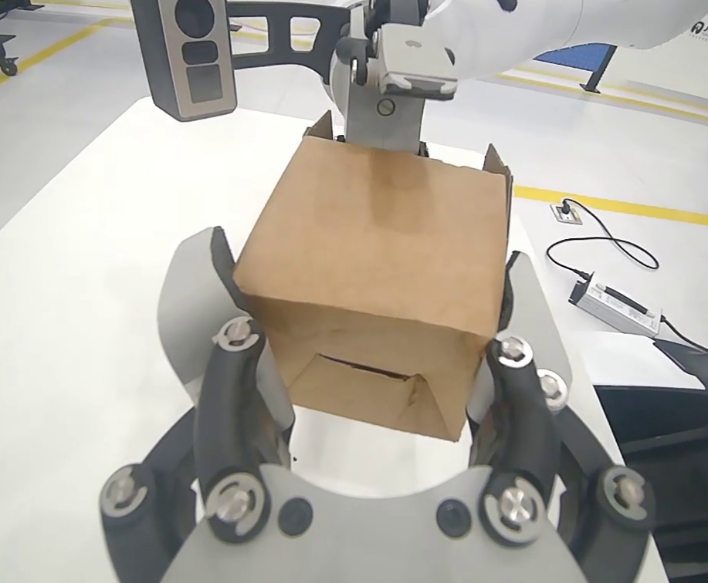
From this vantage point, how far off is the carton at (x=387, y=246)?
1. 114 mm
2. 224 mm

1

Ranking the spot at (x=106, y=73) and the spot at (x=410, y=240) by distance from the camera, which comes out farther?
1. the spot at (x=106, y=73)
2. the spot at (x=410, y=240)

1

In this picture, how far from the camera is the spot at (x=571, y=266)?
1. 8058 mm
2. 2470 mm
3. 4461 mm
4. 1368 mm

4

